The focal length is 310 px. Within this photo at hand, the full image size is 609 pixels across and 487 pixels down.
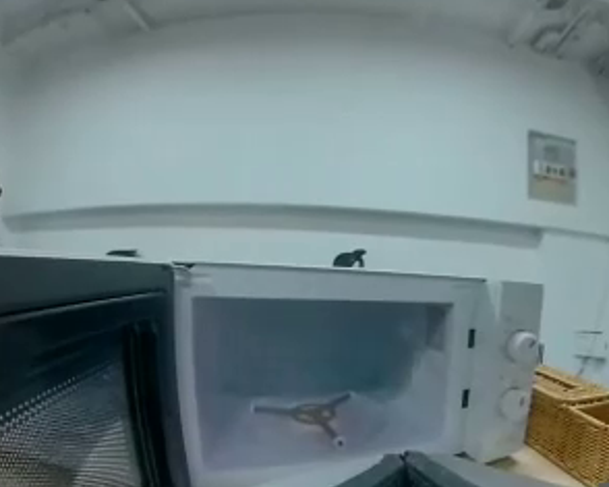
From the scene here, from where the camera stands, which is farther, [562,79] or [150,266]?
[562,79]

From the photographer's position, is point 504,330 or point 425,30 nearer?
point 504,330

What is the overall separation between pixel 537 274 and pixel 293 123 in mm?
2095

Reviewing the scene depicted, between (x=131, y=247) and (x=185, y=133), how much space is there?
948mm

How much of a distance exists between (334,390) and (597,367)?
2.624m

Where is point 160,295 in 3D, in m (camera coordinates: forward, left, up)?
(0.242, 0.112, -0.037)

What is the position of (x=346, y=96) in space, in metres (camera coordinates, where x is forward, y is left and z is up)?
(2.190, -0.263, 1.056)

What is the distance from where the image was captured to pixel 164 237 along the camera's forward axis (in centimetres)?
241.3

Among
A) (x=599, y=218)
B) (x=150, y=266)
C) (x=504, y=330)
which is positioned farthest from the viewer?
(x=599, y=218)

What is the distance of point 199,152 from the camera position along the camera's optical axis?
2.348 meters

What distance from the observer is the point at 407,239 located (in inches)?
82.31

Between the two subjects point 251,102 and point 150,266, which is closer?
point 150,266

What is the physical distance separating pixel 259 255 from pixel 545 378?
6.624ft

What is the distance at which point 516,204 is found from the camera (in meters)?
1.923

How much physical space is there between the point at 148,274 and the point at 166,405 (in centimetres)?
11.0

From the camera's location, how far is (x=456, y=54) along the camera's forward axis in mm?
2090

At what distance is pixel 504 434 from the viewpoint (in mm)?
291

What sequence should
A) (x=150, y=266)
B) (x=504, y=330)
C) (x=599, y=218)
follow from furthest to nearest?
(x=599, y=218)
(x=504, y=330)
(x=150, y=266)

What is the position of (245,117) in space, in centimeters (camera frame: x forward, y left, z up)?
(230.4, 44.3, 90.9)

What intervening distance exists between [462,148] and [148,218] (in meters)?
2.380

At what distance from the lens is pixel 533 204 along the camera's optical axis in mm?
1900

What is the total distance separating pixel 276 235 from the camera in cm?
225.4

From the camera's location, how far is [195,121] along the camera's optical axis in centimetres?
237.5
